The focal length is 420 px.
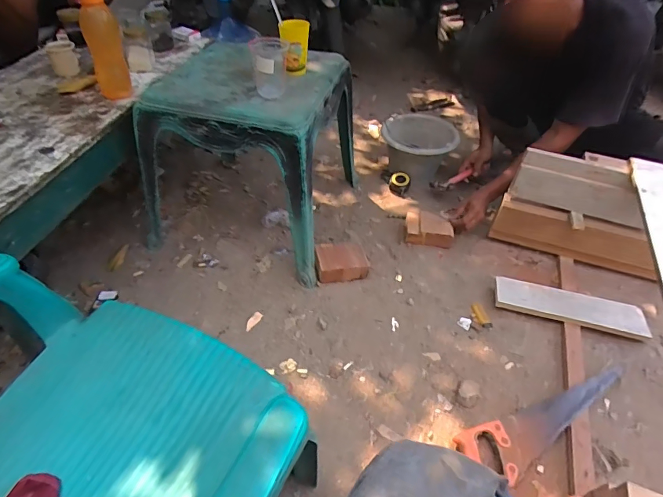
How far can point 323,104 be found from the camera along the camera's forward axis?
0.936 m

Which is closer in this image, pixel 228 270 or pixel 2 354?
pixel 2 354

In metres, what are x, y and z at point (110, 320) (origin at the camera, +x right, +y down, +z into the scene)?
(-0.382, 0.123, 0.689)

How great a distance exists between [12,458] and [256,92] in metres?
0.772

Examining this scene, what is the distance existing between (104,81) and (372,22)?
6.142ft

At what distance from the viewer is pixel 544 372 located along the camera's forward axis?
975 mm

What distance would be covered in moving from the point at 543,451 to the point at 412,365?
28.8 centimetres

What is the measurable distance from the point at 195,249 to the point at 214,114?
416mm

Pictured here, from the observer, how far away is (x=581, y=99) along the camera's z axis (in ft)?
3.583

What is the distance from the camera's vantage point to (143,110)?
871mm

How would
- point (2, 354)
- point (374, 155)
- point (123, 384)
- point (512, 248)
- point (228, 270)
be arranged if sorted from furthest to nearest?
point (374, 155)
point (512, 248)
point (228, 270)
point (2, 354)
point (123, 384)

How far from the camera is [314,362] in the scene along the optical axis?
3.130 ft

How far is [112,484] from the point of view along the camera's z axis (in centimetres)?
55.3

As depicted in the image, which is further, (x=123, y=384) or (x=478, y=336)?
(x=478, y=336)

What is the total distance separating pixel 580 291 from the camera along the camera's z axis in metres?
1.126

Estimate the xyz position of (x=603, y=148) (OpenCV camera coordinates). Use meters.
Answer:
(0.665, -0.247, 1.094)

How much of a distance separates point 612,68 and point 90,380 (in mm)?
1266

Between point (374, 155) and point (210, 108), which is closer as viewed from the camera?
point (210, 108)

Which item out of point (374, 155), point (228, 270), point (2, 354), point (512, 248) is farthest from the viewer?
point (374, 155)

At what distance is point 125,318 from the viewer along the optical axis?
0.693 metres

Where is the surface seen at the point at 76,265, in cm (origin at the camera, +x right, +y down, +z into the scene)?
(-67.1, 4.5, 104.6)

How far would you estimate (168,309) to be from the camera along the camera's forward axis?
3.287 ft

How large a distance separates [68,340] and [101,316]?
62 mm
